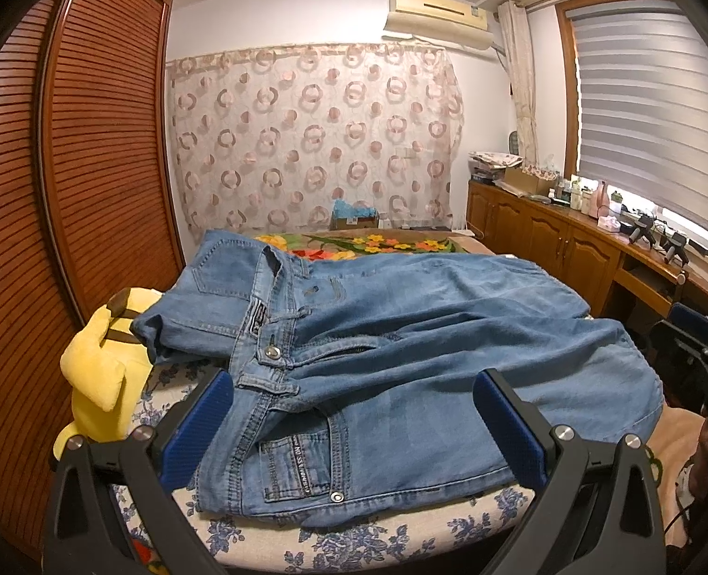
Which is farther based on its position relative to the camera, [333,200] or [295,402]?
[333,200]

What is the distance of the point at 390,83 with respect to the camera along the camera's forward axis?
1.765m

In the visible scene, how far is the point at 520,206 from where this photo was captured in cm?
163.5

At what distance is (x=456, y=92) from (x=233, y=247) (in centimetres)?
229.0

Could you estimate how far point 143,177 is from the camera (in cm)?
85.7

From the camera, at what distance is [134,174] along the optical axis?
78.6 cm

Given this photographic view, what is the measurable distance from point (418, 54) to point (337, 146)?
3.406ft

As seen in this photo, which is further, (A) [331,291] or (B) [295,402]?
(A) [331,291]

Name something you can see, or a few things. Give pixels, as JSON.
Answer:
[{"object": "yellow plush toy", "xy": [100, 366]}, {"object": "bed", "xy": [357, 539]}, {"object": "wooden wardrobe", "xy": [76, 166]}]

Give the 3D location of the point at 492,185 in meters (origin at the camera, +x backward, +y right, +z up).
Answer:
(-1.956, 1.083, 0.801)

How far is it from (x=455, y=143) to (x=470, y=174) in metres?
0.316

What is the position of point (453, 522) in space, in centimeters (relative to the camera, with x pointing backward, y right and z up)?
(-15.3, 7.6, -17.9)

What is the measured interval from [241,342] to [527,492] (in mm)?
317

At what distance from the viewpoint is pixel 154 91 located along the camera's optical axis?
2.590 ft

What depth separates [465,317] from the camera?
1.135ft

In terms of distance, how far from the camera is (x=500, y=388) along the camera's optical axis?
86 mm

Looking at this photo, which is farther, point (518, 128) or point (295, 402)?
point (518, 128)

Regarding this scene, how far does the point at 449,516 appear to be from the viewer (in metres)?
0.158
